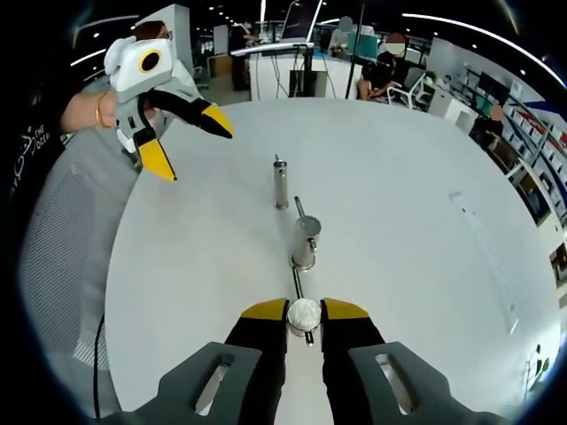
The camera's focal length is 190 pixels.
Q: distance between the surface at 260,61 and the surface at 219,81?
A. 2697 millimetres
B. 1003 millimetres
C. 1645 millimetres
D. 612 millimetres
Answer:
A
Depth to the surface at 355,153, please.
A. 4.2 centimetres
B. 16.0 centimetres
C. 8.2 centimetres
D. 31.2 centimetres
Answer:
D
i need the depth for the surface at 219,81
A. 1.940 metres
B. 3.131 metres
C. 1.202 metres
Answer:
B
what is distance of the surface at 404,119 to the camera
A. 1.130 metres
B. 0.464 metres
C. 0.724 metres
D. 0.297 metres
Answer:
B
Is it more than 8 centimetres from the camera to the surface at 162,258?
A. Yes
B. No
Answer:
A
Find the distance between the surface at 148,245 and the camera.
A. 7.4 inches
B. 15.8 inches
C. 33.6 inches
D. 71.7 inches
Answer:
A
